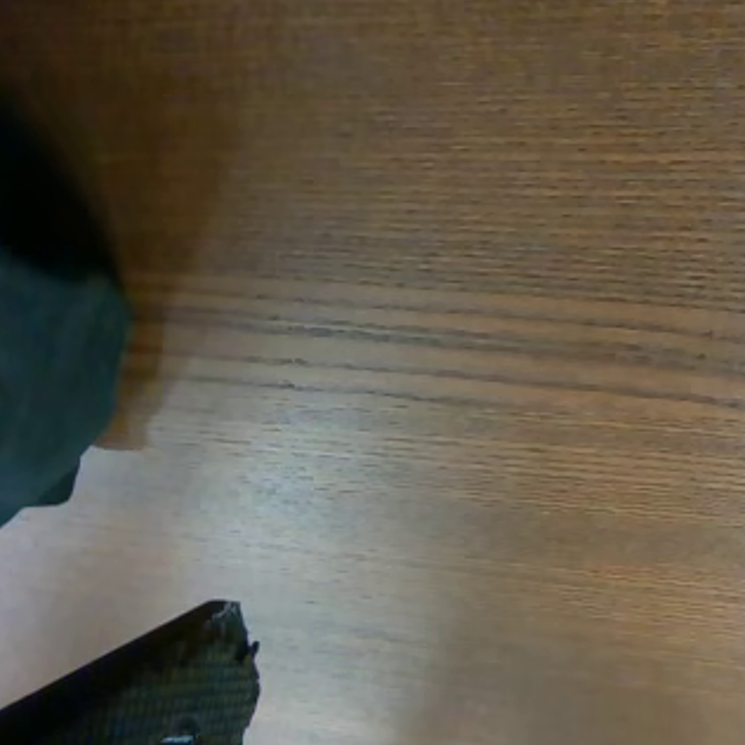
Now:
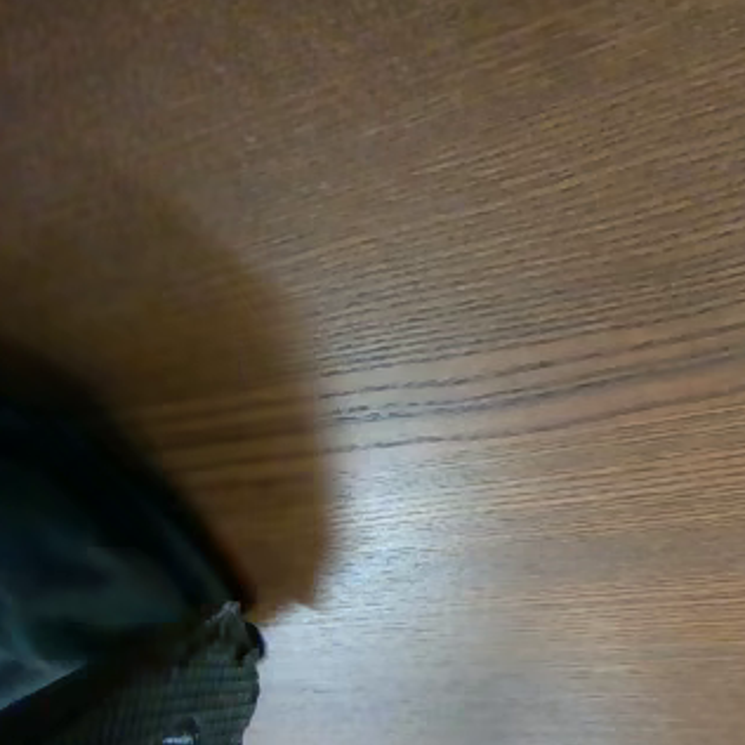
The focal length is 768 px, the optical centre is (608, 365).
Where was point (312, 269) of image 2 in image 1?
[652, 176]
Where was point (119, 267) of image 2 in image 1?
[385, 108]
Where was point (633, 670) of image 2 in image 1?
out of view
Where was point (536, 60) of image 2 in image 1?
out of view
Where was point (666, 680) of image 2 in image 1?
out of view
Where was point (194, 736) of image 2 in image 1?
on the gripper
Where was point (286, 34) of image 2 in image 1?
out of view
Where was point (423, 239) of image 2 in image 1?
out of view
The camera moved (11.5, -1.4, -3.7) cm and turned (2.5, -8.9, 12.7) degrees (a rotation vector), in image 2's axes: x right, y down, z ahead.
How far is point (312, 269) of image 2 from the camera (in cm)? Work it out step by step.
Match in image 1: (652, 176)
Lens distortion: small
With the camera's turn undone = (652, 176) rotated by (-2.5, 8.9, -12.7) degrees = (732, 190)
Shift in x = 732 − 312 = 420 px
Pixels from centre = 732 − 608 = 124 px
Depth = (focal length × move right − pixels from centre × move ahead) ÷ shift = (768 × 11.5 − 124 × (-3.7)) ÷ 420 = (8832 − (-458.8)) ÷ 420 = 9290.8 ÷ 420 = 22.1 cm
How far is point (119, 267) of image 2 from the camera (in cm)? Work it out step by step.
Match in image 1: (385, 108)
Lens distortion: small
With the camera's turn undone = (385, 108) rotated by (-2.5, 8.9, -12.7) degrees = (466, 193)
Shift in x = 466 − 119 = 347 px
Pixels from centre = 466 − 608 = -142 px
Depth = (focal length × move right − pixels from centre × move ahead) ÷ shift = (768 × 11.5 − (-142) × (-3.7)) ÷ 347 = (8832 − 525.4) ÷ 347 = 8306.6 ÷ 347 = 23.9 cm
